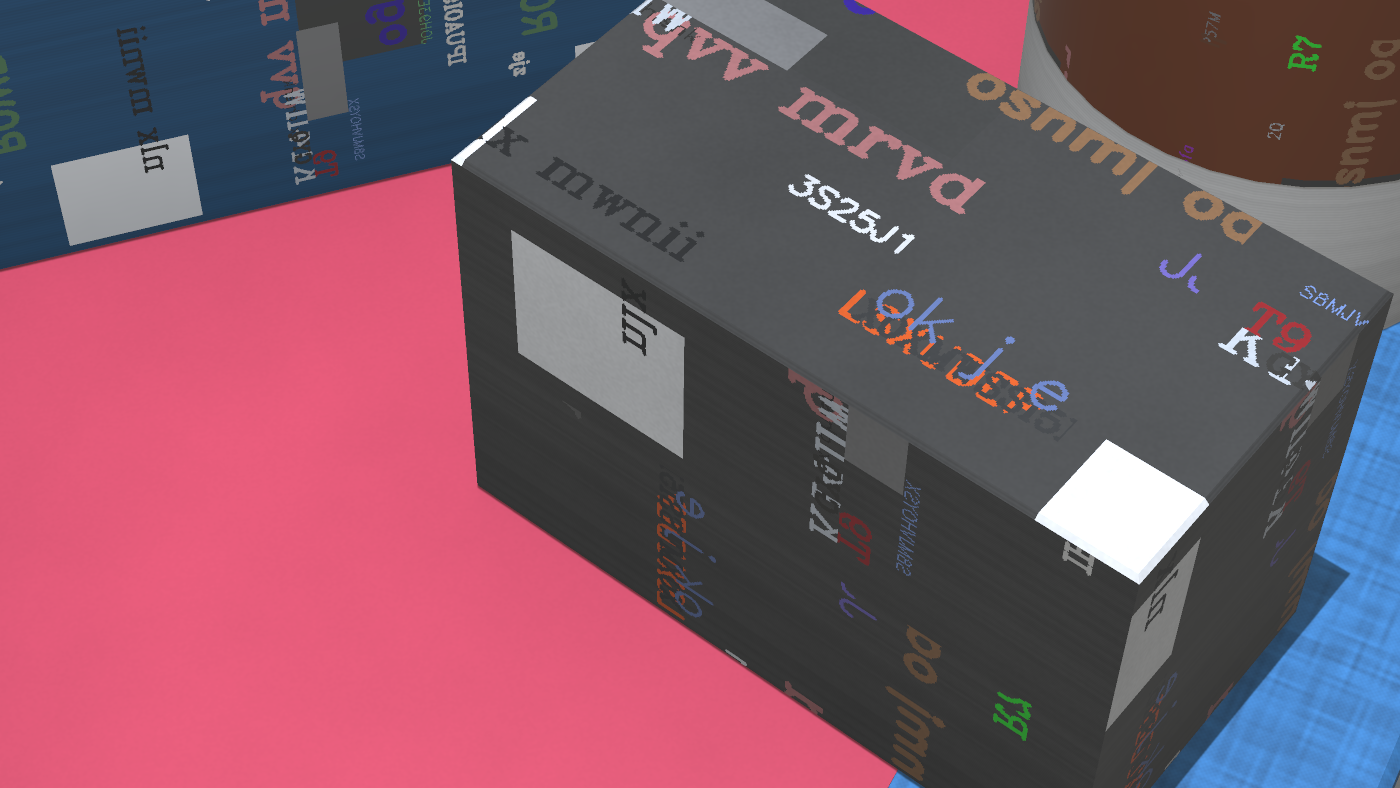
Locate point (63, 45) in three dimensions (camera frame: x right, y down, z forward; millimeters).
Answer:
(-105, -57, 456)

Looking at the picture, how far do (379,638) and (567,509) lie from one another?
36 millimetres

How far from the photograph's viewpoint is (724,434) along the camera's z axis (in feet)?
1.306

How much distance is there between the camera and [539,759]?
42.7 cm

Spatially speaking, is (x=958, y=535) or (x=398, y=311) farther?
(x=398, y=311)

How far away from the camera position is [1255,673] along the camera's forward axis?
439mm

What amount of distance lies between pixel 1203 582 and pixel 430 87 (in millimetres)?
179

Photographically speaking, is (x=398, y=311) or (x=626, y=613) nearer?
(x=626, y=613)

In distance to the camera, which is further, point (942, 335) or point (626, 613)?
point (626, 613)

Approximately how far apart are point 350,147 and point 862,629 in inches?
5.79

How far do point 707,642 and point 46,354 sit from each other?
0.422 ft

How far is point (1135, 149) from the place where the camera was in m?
0.461

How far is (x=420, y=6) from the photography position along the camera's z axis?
1.562ft

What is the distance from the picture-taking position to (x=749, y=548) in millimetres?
414

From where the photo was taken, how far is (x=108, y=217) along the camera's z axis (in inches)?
19.24

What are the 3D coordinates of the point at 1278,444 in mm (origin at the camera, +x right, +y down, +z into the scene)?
(79, 7, 376)

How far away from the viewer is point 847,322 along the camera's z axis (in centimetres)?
38.1

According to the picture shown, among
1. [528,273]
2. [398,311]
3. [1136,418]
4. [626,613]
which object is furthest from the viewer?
[398,311]

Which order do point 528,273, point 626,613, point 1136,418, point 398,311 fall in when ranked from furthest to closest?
1. point 398,311
2. point 626,613
3. point 528,273
4. point 1136,418

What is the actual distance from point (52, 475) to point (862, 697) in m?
0.143

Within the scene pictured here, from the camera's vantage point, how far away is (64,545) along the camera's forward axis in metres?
0.452

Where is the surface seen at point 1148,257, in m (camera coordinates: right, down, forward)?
(0.063, -0.019, 0.389)

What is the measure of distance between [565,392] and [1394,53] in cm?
13.9
